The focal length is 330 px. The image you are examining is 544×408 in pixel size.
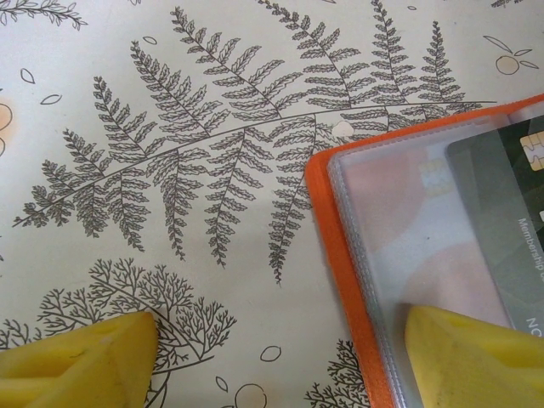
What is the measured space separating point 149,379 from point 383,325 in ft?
0.222

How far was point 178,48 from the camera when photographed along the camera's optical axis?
0.116 metres

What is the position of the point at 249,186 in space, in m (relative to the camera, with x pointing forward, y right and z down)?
(0.108, -0.008, -0.006)

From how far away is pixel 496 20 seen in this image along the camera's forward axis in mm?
124

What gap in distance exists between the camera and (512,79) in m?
0.120

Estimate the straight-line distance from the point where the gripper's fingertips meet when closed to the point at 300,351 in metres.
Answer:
0.012

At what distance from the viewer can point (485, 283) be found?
0.324ft

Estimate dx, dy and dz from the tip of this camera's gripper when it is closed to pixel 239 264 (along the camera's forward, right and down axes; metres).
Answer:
(0.009, -0.013, -0.016)

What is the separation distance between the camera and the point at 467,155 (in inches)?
4.12

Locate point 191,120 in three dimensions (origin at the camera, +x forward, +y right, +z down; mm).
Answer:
(111, -28, -28)

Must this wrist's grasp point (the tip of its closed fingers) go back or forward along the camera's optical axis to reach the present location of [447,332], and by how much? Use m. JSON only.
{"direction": "back", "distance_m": 0.020}

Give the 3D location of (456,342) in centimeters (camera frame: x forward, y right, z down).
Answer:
(6.9, 3.9, 2.9)

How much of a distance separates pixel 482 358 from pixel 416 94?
8.8 cm

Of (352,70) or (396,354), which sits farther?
(352,70)

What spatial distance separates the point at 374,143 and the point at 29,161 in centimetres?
11.2

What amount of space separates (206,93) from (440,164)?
8.0cm

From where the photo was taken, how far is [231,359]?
9.7 centimetres

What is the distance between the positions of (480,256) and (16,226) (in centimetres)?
14.3

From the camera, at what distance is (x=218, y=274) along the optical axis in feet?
0.334

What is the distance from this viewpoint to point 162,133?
4.32 inches

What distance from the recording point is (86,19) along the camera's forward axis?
0.117m

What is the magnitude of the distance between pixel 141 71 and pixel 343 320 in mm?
106

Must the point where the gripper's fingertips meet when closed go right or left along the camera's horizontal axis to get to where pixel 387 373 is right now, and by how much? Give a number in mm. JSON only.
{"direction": "right", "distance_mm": 31}
